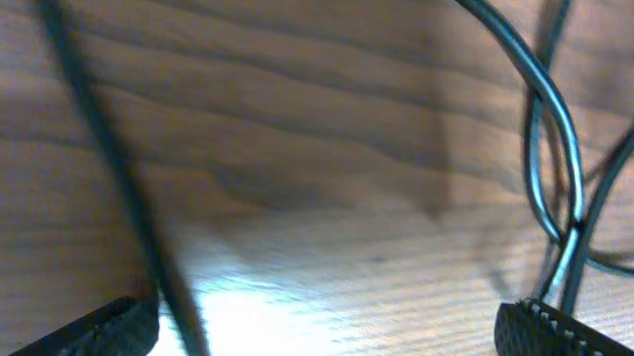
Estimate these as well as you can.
Of the spot at [69, 295] and the spot at [627, 329], the one with the larger depth is the spot at [627, 329].
Of the spot at [268, 346] and the spot at [157, 57], the one with the larger depth is the spot at [268, 346].
Of the spot at [316, 217] and the spot at [57, 99], the one with the larger depth is the spot at [316, 217].
The spot at [80, 89] is at a depth of 87 millimeters.
The direct distance between the spot at [268, 346] and the spot at [627, 329] works out to 164 millimeters.
